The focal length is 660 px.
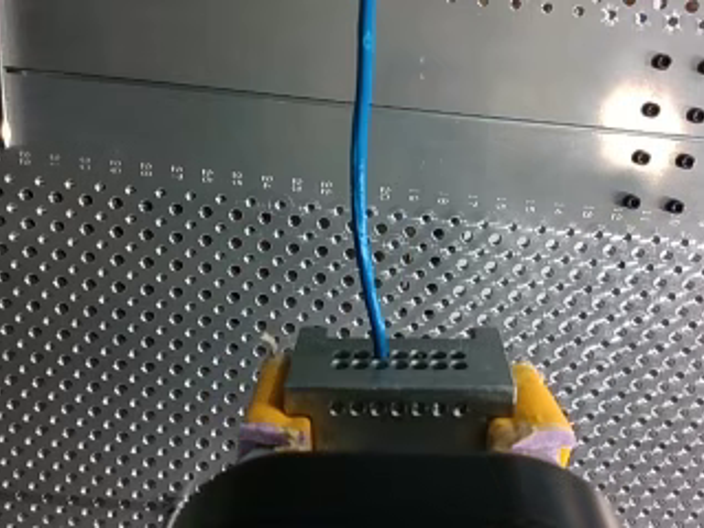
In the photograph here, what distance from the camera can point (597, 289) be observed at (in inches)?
18.12

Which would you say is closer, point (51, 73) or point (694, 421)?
point (51, 73)

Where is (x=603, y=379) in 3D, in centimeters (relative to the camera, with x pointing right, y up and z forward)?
(18.7, -8.6, 48.0)

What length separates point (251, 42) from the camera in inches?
16.80

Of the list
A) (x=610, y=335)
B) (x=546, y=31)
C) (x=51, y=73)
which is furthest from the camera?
(x=610, y=335)

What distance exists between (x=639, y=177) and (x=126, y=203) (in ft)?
1.134

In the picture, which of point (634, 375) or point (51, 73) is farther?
point (634, 375)

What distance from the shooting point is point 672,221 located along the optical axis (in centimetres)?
44.4

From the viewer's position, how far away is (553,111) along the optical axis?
42.8 cm

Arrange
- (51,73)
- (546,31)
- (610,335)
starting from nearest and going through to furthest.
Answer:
(546,31) → (51,73) → (610,335)

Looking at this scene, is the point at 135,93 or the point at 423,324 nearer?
the point at 135,93

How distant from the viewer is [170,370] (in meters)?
0.494

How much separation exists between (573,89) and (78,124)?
321 mm

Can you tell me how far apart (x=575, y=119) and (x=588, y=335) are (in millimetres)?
154

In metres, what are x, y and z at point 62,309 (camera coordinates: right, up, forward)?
(-0.205, -0.032, 0.487)

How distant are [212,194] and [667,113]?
0.305 m

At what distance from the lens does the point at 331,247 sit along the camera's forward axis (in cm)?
46.2

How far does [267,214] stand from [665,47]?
281mm

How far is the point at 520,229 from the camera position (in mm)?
451

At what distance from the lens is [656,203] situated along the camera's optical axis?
1.447ft

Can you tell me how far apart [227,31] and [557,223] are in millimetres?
249

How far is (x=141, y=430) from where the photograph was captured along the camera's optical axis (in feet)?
1.672

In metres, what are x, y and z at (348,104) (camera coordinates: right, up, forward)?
(-0.002, 0.104, 0.436)
